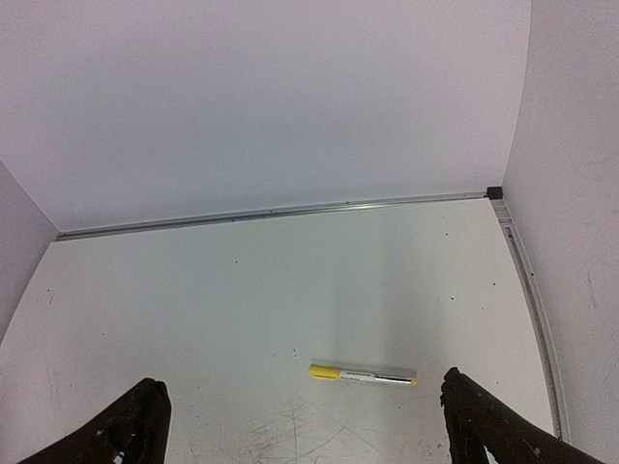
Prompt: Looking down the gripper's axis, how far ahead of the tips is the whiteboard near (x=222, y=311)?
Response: 345 mm

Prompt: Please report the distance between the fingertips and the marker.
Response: 346 mm

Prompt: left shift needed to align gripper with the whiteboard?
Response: yes

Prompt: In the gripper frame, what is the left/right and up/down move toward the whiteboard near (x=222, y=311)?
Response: left by 129 mm, down by 257 mm

